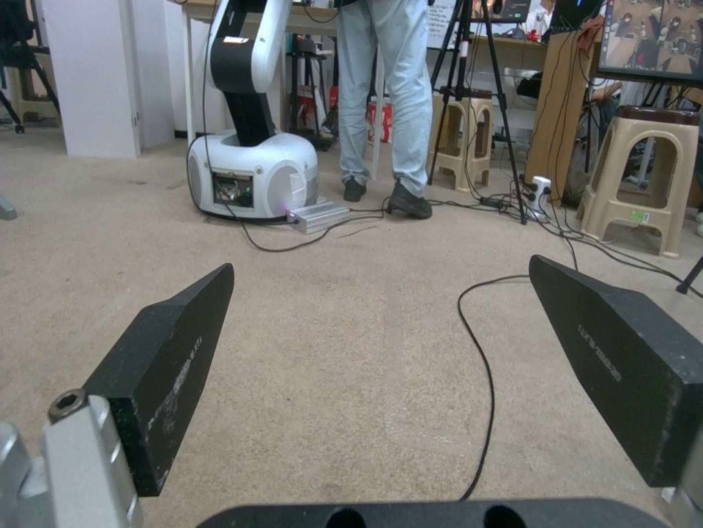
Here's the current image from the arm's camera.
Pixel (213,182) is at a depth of 57.2 inches.
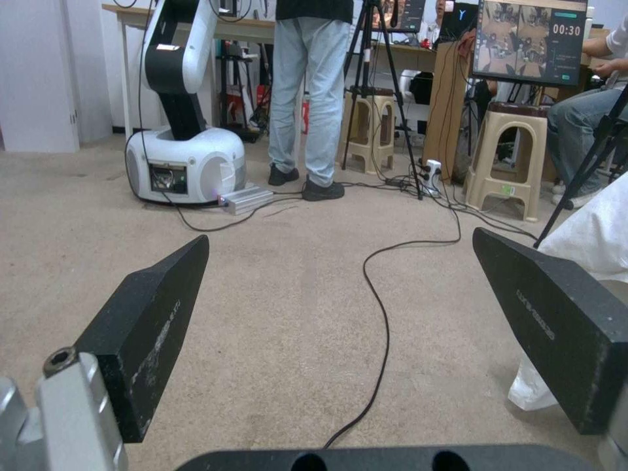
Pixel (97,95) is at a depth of 104.1 inches.
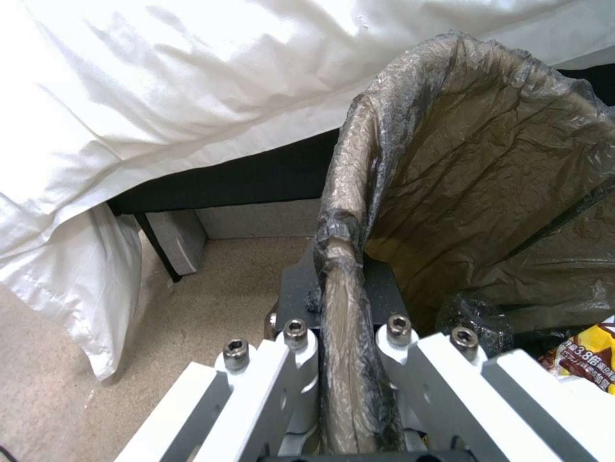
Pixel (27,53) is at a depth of 16.4 inches.
